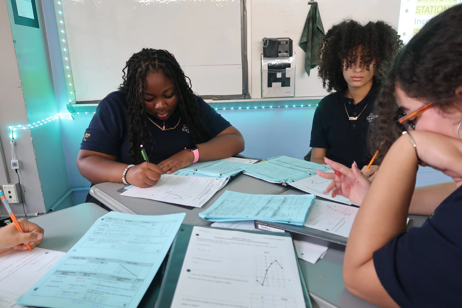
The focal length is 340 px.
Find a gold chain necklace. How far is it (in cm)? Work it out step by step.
Pixel: (164, 124)
Endpoints: (149, 120), (178, 125)
Apparent size = √((178 - 149)² + (125 - 120)²) = 29 px
Actual size ≈ 10.7 cm
Depth = focal length × actual size / apparent size = 340 × 10.7 / 29 = 125.4 cm
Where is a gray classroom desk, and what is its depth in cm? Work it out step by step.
Pixel: (168, 208)
Endpoints: (91, 194), (289, 190)
Apparent size = √((289 - 91)² + (194 - 190)²) = 198 px
Actual size ≈ 52.3 cm
Depth = focal length × actual size / apparent size = 340 × 52.3 / 198 = 89.8 cm
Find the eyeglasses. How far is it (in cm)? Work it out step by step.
Pixel: (409, 117)
Endpoints: (396, 125), (431, 104)
Apparent size = √((431 - 396)² + (125 - 104)²) = 41 px
Actual size ≈ 7.8 cm
Depth = focal length × actual size / apparent size = 340 × 7.8 / 41 = 64.7 cm
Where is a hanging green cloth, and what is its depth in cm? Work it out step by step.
Pixel: (311, 37)
Endpoints: (308, 74), (315, 2)
Apparent size = √((315 - 308)² + (74 - 2)²) = 72 px
Actual size ≈ 41.0 cm
Depth = focal length × actual size / apparent size = 340 × 41.0 / 72 = 193.6 cm
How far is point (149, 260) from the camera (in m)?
0.62
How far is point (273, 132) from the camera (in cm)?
214.0
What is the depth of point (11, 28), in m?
1.53
